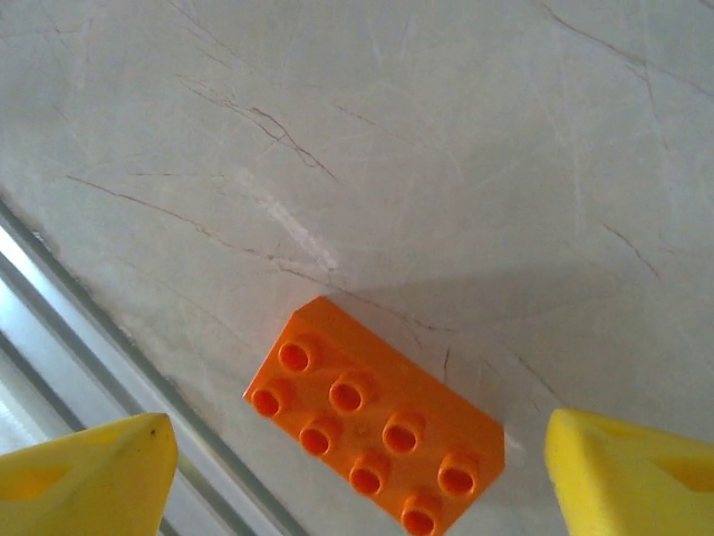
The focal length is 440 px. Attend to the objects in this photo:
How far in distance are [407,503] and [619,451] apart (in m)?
0.06

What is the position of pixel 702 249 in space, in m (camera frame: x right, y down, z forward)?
(0.079, -0.004, 0.098)

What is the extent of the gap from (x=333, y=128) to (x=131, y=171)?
0.07m

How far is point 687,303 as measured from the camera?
0.329ft

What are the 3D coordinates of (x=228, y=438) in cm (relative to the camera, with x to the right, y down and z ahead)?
(-4.2, 5.8, 14.9)

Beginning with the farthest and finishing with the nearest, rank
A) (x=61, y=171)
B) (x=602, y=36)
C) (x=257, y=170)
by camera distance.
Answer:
(x=61, y=171), (x=257, y=170), (x=602, y=36)

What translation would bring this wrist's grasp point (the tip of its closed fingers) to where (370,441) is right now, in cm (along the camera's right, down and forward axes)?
(0.3, 0.9, 1.8)

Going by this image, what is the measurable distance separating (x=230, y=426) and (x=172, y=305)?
0.04 meters

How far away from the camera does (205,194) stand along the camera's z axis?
13.5cm

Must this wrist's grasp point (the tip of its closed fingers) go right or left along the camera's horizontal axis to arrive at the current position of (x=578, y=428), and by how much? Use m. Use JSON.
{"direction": "right", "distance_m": 0.040}

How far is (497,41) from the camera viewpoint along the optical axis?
10.3cm

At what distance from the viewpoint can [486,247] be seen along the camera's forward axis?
112 mm

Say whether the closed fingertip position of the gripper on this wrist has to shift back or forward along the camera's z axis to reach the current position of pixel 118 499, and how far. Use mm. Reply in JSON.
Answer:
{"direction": "back", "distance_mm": 20}

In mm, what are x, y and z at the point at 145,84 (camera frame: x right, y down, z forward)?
(-64, -57, 134)

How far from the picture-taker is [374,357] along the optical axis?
0.371 feet

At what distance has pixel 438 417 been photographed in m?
0.10

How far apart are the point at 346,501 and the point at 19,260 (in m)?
0.15

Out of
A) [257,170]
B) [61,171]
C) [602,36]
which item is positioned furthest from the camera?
[61,171]

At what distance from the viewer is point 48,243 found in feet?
0.52

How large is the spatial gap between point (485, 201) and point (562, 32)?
0.134ft

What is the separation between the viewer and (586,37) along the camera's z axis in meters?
0.10

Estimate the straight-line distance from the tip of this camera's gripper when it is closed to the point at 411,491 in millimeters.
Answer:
31

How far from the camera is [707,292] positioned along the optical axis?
9.9 centimetres

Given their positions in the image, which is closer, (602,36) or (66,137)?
(602,36)

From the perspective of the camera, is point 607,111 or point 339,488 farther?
point 339,488

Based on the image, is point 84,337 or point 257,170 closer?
point 257,170
